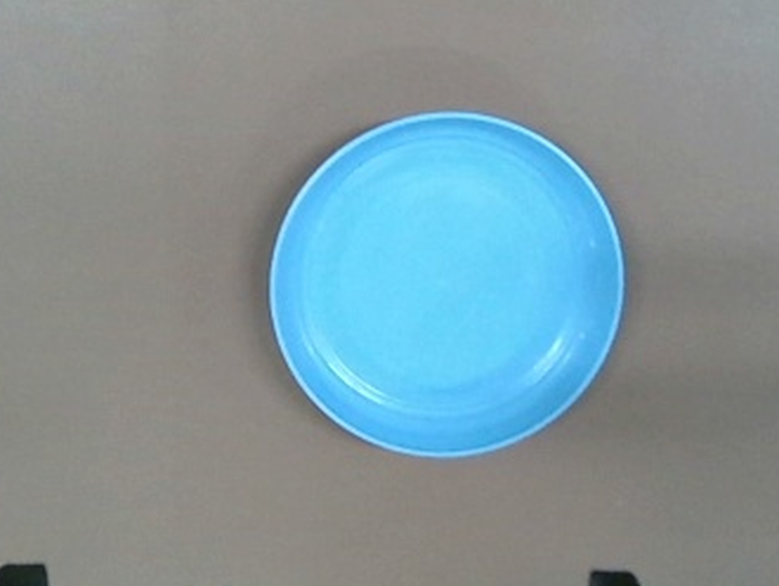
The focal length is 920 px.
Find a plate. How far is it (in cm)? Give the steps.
Location: (447, 258)
Opposite edges: (270, 284), (622, 284)
Apparent span = 622 - 270 = 352 px
Actual span ≈ 20.0 cm
Distance = focal length × actual span / apparent span = 920 × 20.0 / 352 = 52.3 cm
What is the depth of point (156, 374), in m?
0.536
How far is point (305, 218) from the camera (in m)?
0.511
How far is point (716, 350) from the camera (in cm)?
55.0
